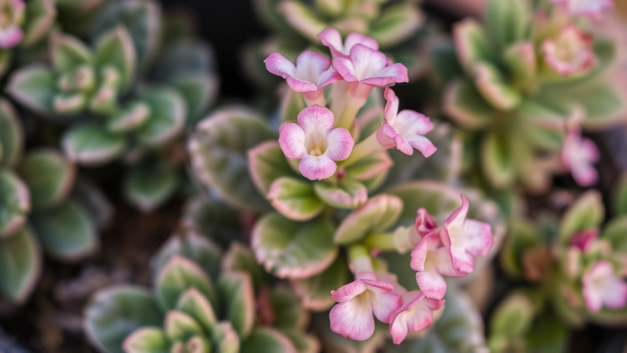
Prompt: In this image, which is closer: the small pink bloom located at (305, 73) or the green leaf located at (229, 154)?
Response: The closer one is the small pink bloom.

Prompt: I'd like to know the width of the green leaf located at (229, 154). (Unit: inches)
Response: About 0.8 inches, judging by the image.

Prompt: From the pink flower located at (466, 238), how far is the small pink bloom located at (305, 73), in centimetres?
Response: Roughly 4.3 centimetres in a straight line.

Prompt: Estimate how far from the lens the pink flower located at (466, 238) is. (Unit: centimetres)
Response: Somewhere near 14.5 centimetres.

